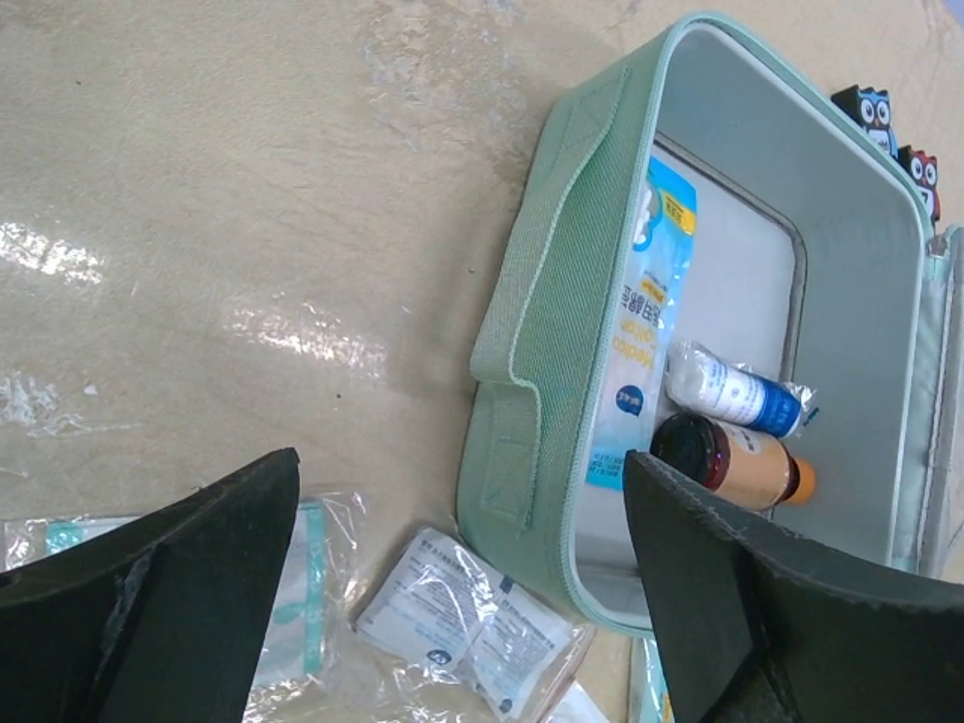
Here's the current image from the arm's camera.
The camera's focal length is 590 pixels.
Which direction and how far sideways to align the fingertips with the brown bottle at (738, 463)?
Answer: right: 5.2 inches
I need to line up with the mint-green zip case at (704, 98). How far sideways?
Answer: right: 4.5 inches
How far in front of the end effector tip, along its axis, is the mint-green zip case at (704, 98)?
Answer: 8.1 inches
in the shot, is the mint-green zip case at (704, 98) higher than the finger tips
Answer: yes
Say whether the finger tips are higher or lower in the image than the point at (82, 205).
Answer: lower
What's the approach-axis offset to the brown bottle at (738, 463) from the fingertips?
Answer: 3.0 inches
